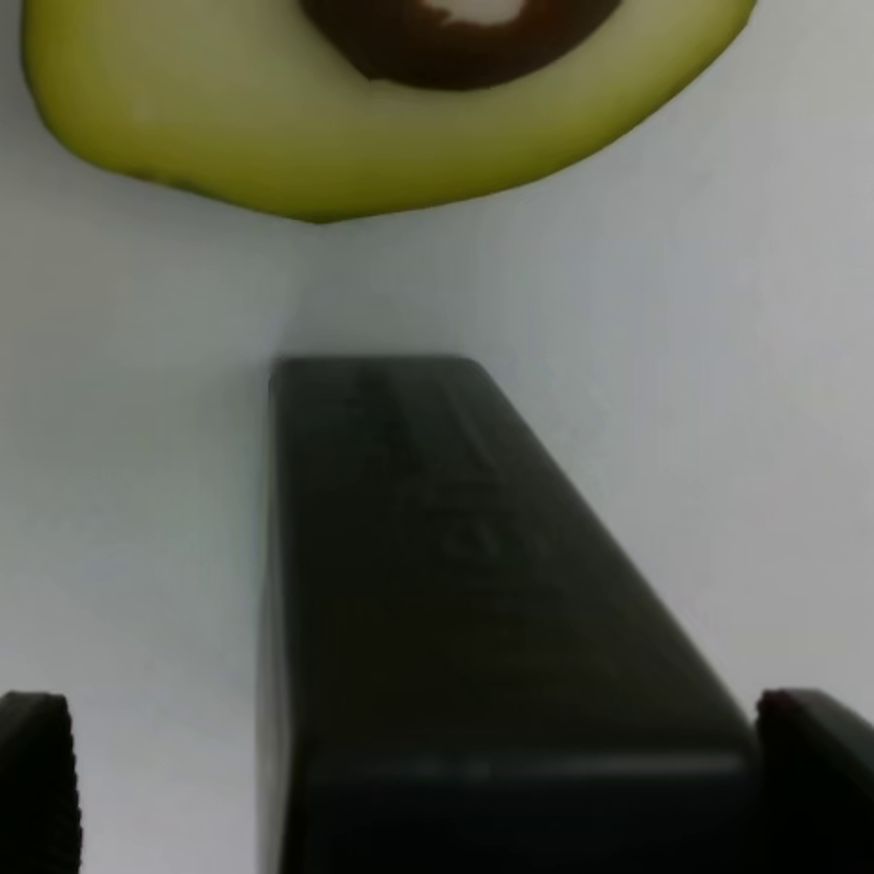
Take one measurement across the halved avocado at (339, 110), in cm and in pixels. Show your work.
Physical span ≈ 6.5 cm
Opposite edges: (41, 110), (653, 110)
Span in pixels = 653 − 41 = 612 px
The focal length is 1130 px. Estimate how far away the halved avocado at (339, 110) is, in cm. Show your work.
Depth = focal length × physical span ÷ span in pixels = 1130 × 6.5 ÷ 612 = 12.0 cm
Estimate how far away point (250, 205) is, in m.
0.125
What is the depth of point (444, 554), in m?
0.104
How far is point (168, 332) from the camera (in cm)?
15.4
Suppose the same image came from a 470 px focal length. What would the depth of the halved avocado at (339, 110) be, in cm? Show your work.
Depth = focal length × physical span ÷ span in pixels = 470 × 6.5 ÷ 612 = 5.0 cm
